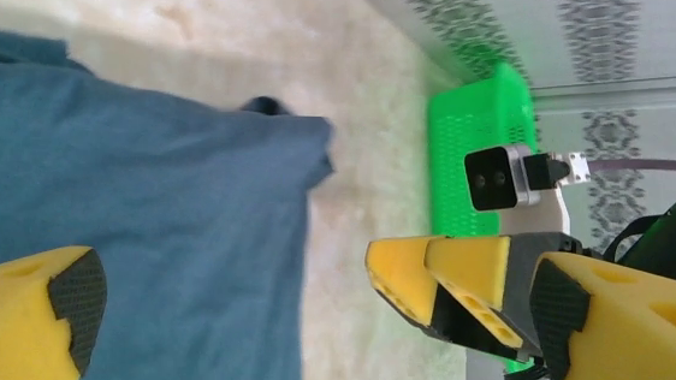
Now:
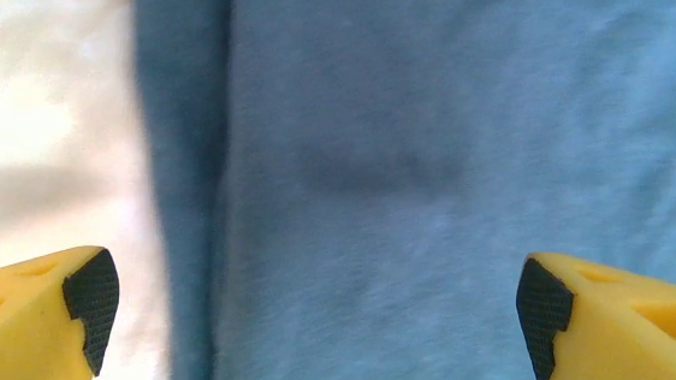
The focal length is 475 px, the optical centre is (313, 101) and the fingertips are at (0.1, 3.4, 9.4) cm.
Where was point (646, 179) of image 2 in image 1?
[195, 345]
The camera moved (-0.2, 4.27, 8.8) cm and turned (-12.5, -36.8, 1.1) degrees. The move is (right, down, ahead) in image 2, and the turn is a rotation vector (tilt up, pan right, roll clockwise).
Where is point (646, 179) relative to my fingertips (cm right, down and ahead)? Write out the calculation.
In image 1: (195, 345)
Lens distortion: small
Corrected for the turn = (195, 345) rotated by (12.5, 36.8, -1.1) degrees = (515, 231)
Shift in x = 515 - 646 = -131 px
Pixels from centre = 515 - 313 = 202 px
Depth = (focal length × move right - pixels from centre × move ahead) / shift = (475 × (-0.2) - 202 × 8.8) / (-131) = (-95 - 1777.6) / (-131) = -1872.6 / (-131) = 14.3 cm
Right of the camera ≈ 10.2 cm
Down from the camera ≈ 2.4 cm
Offset = (right, down, depth) - fingertips = (10.2, 2.4, 14.3) - (0.1, 3.4, 9.4) = (10.1, -1.0, 4.9) cm
Would the fingertips close on that exact spot? no
